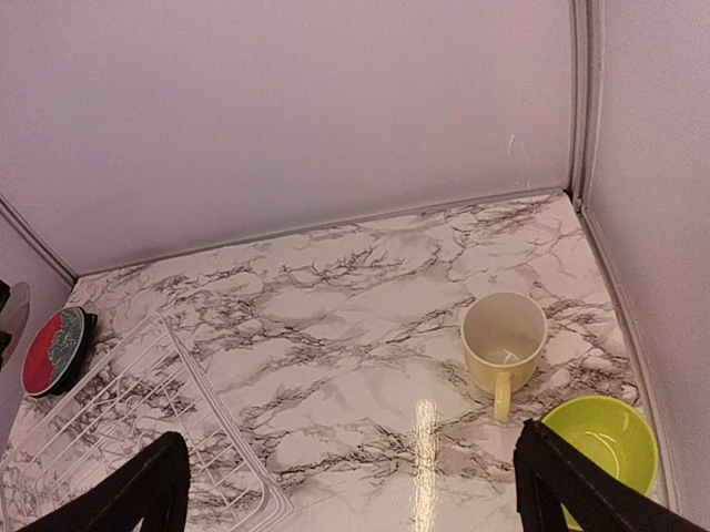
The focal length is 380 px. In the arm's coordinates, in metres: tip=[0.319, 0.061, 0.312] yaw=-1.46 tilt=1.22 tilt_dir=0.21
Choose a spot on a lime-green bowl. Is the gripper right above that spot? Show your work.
Lime-green bowl: pixel (612, 435)
Spot straight below the gripper: (438, 521)
Error right in the image ≈ 0.167 m
Error up in the image ≈ 0.035 m
Image right, in the arm's axes = (cos(yaw), sin(yaw)) = (cos(-1.46), sin(-1.46)) = (0.111, -0.994)
Image up, in the arm's axes = (-sin(yaw), cos(yaw)) = (0.994, 0.111)
Move = error right × image right + error up × image up = 0.167 × (0.111, -0.994) + 0.035 × (0.994, 0.111) = (0.053, -0.162) m
Goal = tip + move = (0.319, 0.061) + (0.053, -0.162) = (0.372, -0.101) m
Length of the move = √(0.053² + (-0.162)²) = 0.170 m
Lined up (within 0.02 m)? 0.170 ≥ 0.02, so no
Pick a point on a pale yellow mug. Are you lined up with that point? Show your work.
Pale yellow mug: pixel (504, 327)
Spot straight below the gripper: (438, 521)
Error right in the image ≈ 0.096 m
Error up in the image ≈ 0.172 m
Image right, in the arm's axes = (cos(yaw), sin(yaw)) = (cos(-1.46), sin(-1.46)) = (0.111, -0.994)
Image up, in the arm's axes = (-sin(yaw), cos(yaw)) = (0.994, 0.111)
Move = error right × image right + error up × image up = 0.096 × (0.111, -0.994) + 0.172 × (0.994, 0.111) = (0.182, -0.076) m
Goal = tip + move = (0.319, 0.061) + (0.182, -0.076) = (0.501, -0.015) m
Length of the move = √(0.182² + (-0.076)²) = 0.197 m
Lined up (within 0.02 m)? 0.197 ≥ 0.02, so no
